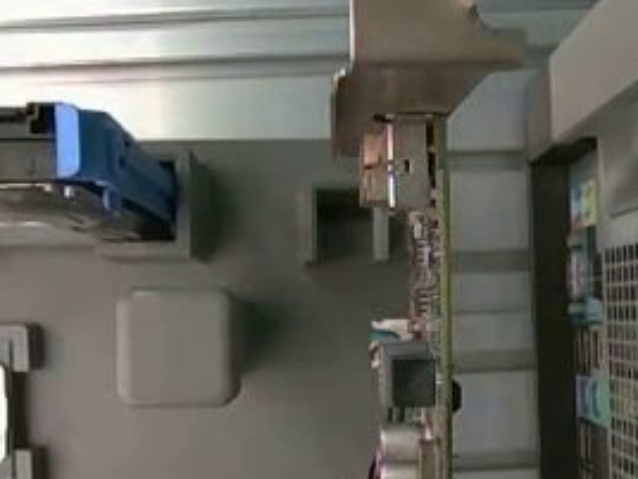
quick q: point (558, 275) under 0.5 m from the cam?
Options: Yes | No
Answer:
Yes
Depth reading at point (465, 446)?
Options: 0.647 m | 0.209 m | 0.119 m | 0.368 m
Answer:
0.368 m
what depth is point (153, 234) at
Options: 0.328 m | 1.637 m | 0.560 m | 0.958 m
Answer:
0.328 m
